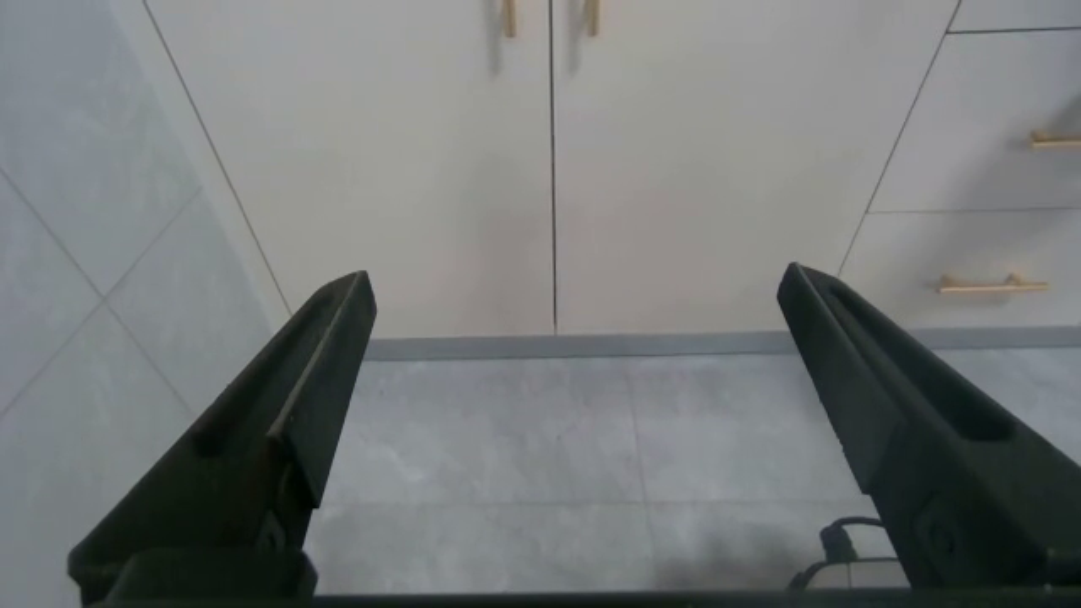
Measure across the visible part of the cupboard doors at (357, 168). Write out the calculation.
Physical size ~ 40.0 cm
Endpoints: (227, 168), (549, 168)
Size in the image = 549 - 227 = 322 px
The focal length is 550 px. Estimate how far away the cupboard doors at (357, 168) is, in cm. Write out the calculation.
Distance = focal length * physical size / size in the image = 550 * 40.0 / 322 = 68.3 cm
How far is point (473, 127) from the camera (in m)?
0.638
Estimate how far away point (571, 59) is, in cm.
58.3
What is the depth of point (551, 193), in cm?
70.5
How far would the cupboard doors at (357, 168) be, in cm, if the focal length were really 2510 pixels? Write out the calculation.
Distance = focal length * physical size / size in the image = 2510 * 40.0 / 322 = 311.8 cm
